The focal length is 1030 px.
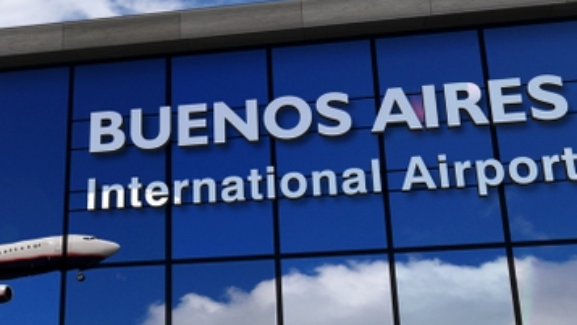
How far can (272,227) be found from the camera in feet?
67.2

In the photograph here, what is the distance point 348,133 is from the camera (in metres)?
21.3

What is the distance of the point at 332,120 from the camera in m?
21.5

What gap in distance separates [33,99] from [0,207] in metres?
2.66

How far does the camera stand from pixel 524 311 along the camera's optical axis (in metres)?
19.4

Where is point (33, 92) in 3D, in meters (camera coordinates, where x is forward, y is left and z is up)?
(22.27, 5.59, 1.54)

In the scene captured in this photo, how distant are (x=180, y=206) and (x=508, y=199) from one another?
21.0 feet

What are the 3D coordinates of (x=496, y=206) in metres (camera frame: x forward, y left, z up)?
(20.40, -3.98, -0.85)

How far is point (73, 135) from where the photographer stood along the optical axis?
21.7m

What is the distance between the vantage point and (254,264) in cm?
2015

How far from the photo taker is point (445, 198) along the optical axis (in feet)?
67.4

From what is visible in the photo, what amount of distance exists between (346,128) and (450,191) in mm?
2450

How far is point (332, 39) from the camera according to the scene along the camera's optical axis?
879 inches

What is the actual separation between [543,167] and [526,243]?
1642 millimetres

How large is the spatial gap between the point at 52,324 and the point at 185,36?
265 inches

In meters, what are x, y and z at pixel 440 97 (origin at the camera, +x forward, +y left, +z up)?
(21.62, -3.07, 1.30)

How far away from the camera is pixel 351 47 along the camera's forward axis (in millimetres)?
22281

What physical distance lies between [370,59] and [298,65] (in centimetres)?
152
